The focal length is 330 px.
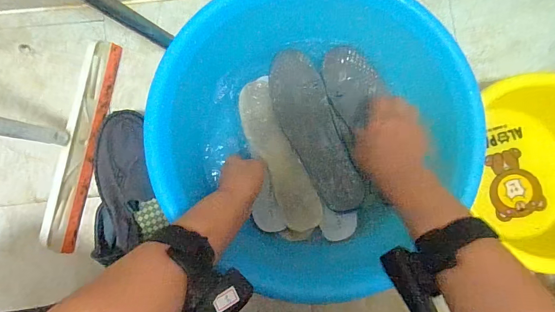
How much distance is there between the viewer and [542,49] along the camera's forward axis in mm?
585

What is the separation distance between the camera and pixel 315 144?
523 mm

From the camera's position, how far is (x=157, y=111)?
41.4 cm

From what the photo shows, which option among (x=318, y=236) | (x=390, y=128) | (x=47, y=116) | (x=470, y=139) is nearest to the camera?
(x=390, y=128)

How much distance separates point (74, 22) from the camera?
0.564m

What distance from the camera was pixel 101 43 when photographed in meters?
0.525

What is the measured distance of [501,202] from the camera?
548 mm

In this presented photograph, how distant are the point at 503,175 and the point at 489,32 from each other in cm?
25.5

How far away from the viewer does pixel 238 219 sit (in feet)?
1.215

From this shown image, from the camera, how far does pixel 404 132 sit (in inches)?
14.87

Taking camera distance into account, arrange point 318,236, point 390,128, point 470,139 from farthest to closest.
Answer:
point 318,236, point 470,139, point 390,128

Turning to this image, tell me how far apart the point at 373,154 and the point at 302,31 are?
9.10 inches

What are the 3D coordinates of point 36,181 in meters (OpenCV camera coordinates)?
(-0.401, 0.043, 0.549)

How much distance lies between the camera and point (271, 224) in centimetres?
50.5

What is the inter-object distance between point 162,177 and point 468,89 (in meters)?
0.406

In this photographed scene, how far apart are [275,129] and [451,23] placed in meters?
0.371

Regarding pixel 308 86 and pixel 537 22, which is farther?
pixel 537 22

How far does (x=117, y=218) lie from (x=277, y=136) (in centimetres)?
26.9

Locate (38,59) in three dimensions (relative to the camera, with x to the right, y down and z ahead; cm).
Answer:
(-40.5, -16.4, 55.8)

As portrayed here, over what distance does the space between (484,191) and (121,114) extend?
597mm

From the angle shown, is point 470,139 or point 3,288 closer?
point 470,139

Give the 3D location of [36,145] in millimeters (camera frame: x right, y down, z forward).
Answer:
(-401, -18, 549)

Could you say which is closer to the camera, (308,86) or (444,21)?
(308,86)
